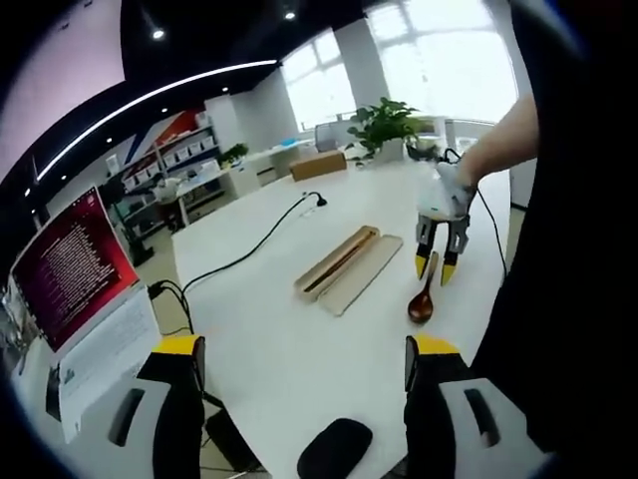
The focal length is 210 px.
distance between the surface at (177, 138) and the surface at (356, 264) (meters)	5.65
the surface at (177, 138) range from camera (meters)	4.00
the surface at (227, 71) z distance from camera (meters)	3.20
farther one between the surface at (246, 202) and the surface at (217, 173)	surface at (217, 173)
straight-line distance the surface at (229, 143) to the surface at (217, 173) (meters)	2.64
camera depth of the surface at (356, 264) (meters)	0.43
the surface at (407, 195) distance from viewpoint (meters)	0.65
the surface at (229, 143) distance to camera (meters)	4.80
